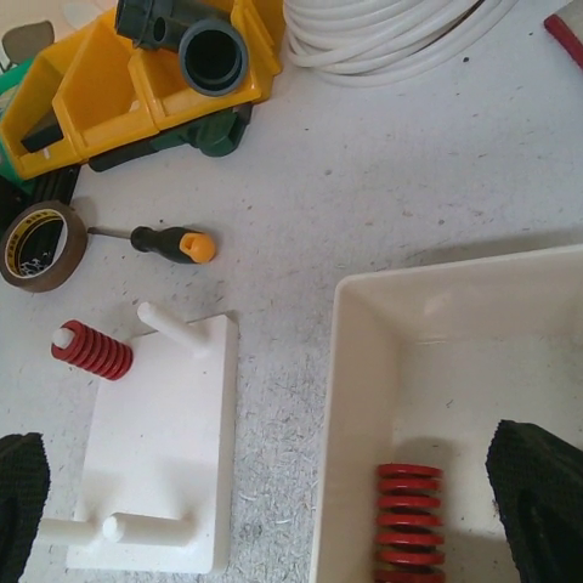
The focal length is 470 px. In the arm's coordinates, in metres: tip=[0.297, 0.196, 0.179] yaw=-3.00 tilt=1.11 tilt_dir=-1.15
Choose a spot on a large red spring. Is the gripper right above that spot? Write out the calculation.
Large red spring: at (409, 558)
Spot straight below the gripper: (427, 525)
Offset right in the image ≈ -0.009 m
Offset up in the image ≈ -0.012 m
Image right, in the arm's axes = (cos(yaw), sin(yaw)) = (cos(-3.00), sin(-3.00)) = (-0.990, -0.141)
Image up, in the arm's axes = (-sin(yaw), cos(yaw)) = (0.141, -0.990)
Move = offset right × image right + offset up × image up = -0.009 × (-0.990, -0.141) + (-0.012) × (0.141, -0.990) = (0.007, 0.013) m
Target = tip + move = (0.297, 0.196) + (0.007, 0.013) = (0.304, 0.209) m
Distance to move = √(0.007² + 0.013²) = 0.015 m
Lined up (within 0.02 m)? 0.015 < 0.02, so yes
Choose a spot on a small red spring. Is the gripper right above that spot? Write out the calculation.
Small red spring: at (91, 351)
Spot straight below the gripper: (427, 525)
Offset right in the image ≈ -0.205 m
Offset up in the image ≈ 0.117 m
Image right, in the arm's axes = (cos(yaw), sin(yaw)) = (cos(-3.00), sin(-3.00)) = (-0.990, -0.141)
Image up, in the arm's axes = (-sin(yaw), cos(yaw)) = (0.141, -0.990)
Move = offset right × image right + offset up × image up = -0.205 × (-0.990, -0.141) + 0.117 × (0.141, -0.990) = (0.219, -0.087) m
Target = tip + move = (0.297, 0.196) + (0.219, -0.087) = (0.516, 0.109) m
Distance to move = √(0.219² + (-0.087)²) = 0.236 m
Lined up (within 0.02 m)? 0.236 ≥ 0.02, so no
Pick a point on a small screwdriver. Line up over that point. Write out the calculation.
Small screwdriver: at (177, 243)
Spot straight below the gripper: (427, 525)
Offset right in the image ≈ -0.154 m
Offset up in the image ≈ 0.207 m
Image right, in the arm's axes = (cos(yaw), sin(yaw)) = (cos(-3.00), sin(-3.00)) = (-0.990, -0.141)
Image up, in the arm's axes = (-sin(yaw), cos(yaw)) = (0.141, -0.990)
Move = offset right × image right + offset up × image up = -0.154 × (-0.990, -0.141) + 0.207 × (0.141, -0.990) = (0.182, -0.183) m
Target = tip + move = (0.297, 0.196) + (0.182, -0.183) = (0.479, 0.013) m
Distance to move = √(0.182² + (-0.183)²) = 0.258 m
Lined up already (within 0.02 m)? 0.258 ≥ 0.02, so no
